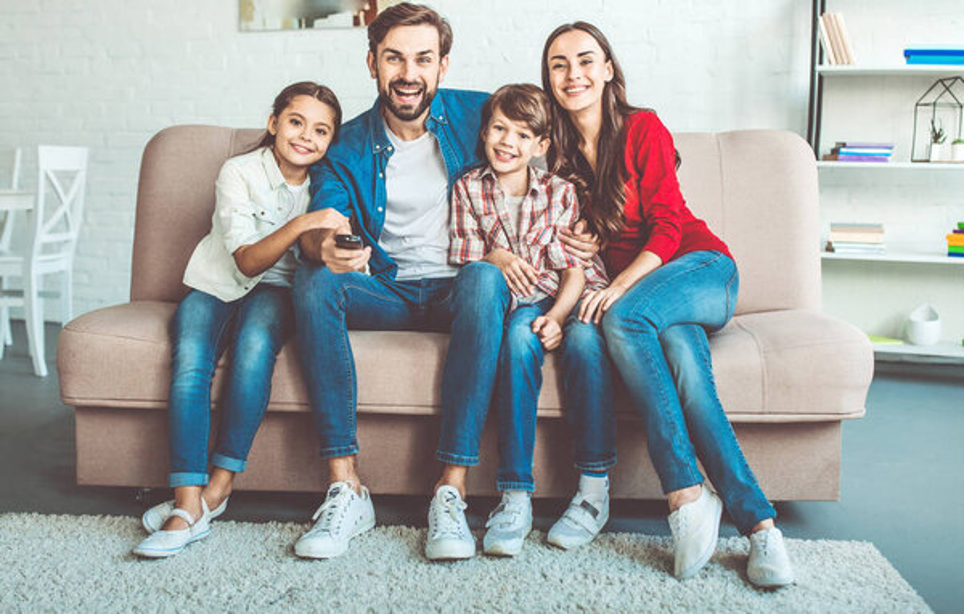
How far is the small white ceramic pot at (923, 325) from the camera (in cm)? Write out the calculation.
Edge pixels: (923, 304), (923, 346)
Real span: about 17.2 cm
Span in pixels = 346 - 304 = 42 px
Focal length: about 780 px
Distance = focal length * real span / span in pixels = 780 * 17.2 / 42 = 319.4 cm
